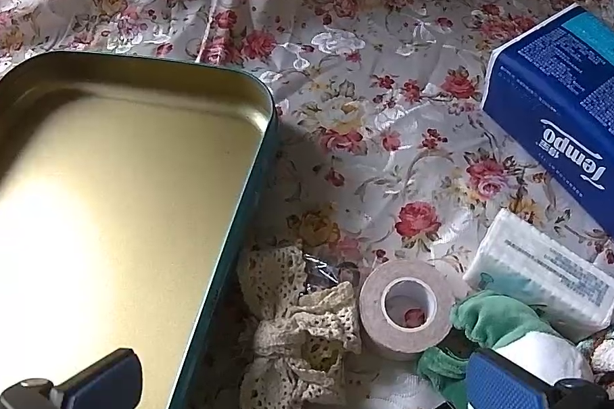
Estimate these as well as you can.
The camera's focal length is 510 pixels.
Of the two objects, the blue Tempo tissue box at (612, 130) and the patterned tape roll at (406, 301), the one with the shorter real length is the patterned tape roll.
To reach the blue Tempo tissue box at (612, 130), the patterned tape roll at (406, 301) would have to move horizontally in the image, toward the right.
compared to the blue Tempo tissue box at (612, 130), the gold tin tray at (79, 218) is more to the left in this shot.
In image terms, the vertical direction the gold tin tray at (79, 218) must move to reach the patterned tape roll at (406, 301) is down.
the on-screen vertical direction for getting the gold tin tray at (79, 218) to the blue Tempo tissue box at (612, 130) is up
